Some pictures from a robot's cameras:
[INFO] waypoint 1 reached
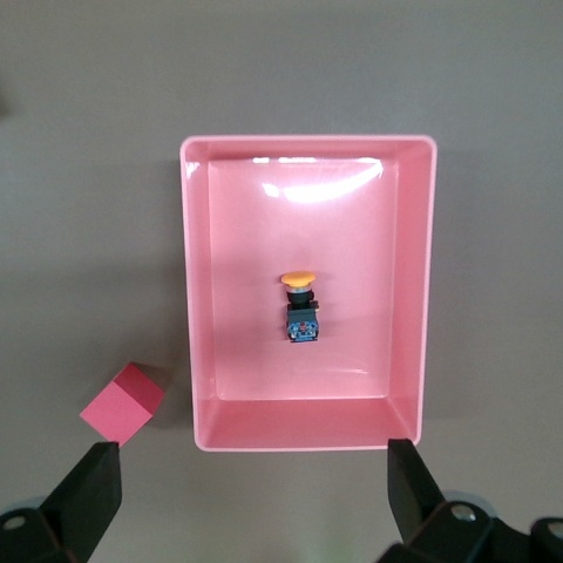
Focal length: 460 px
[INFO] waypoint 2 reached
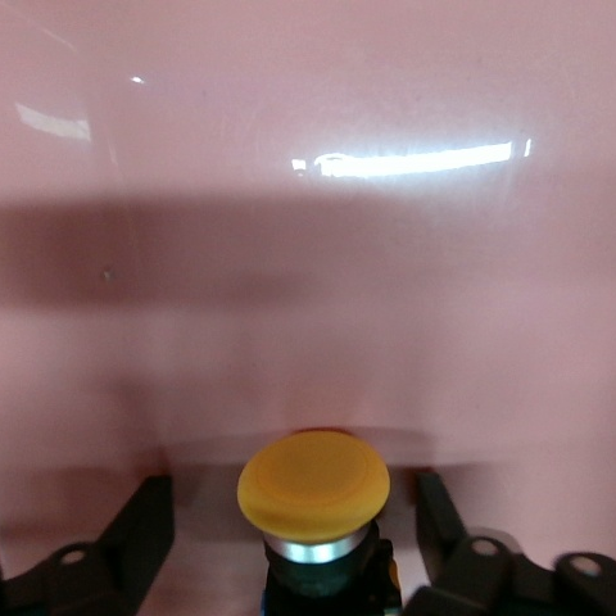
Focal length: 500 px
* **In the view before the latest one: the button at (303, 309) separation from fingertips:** 35.8 cm
